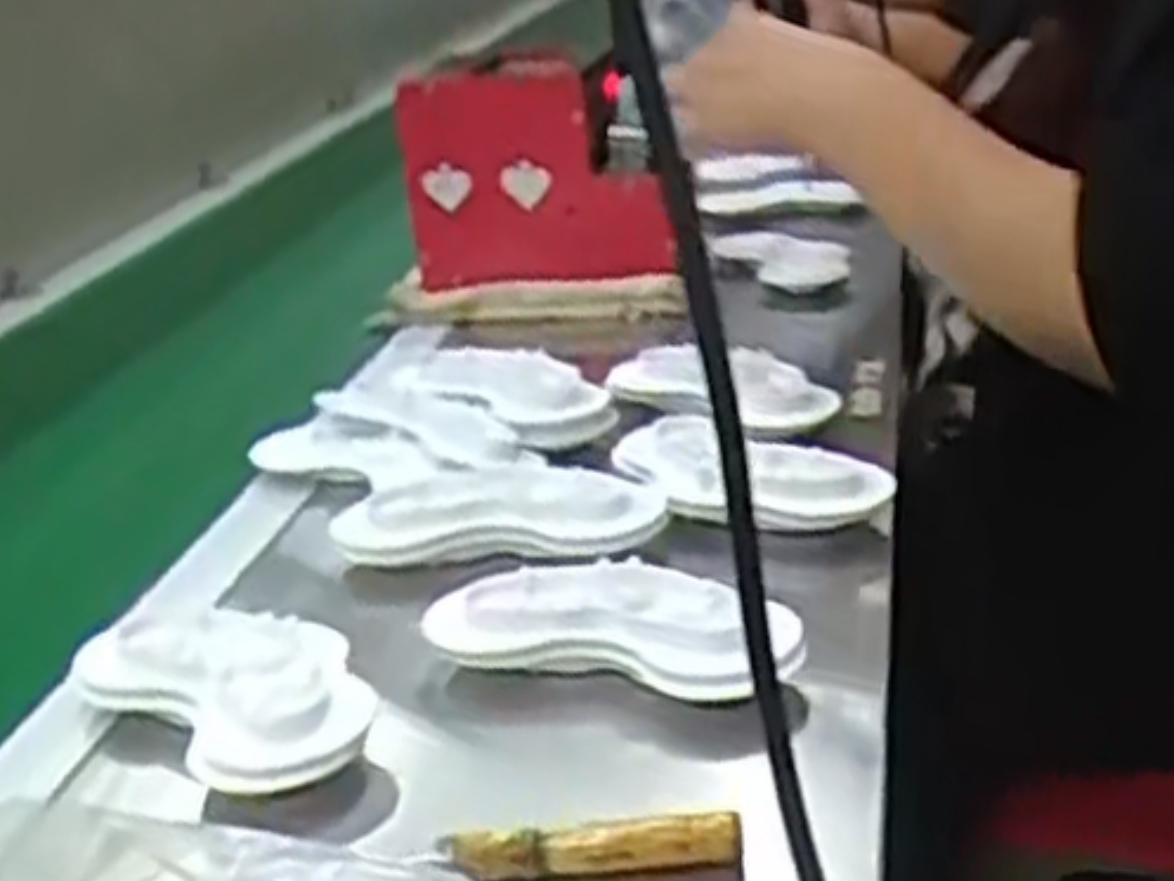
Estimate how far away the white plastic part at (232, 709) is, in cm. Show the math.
Edge pixels: (69, 678), (377, 713)
True size ≈ 11.6 cm
Size in the image = √((377 − 69)² + (713 − 678)²) = 310 px
Focal length ≈ 1580 px
Distance = focal length × true size ÷ size in the image = 1580 × 11.6 ÷ 310 = 59.1 cm
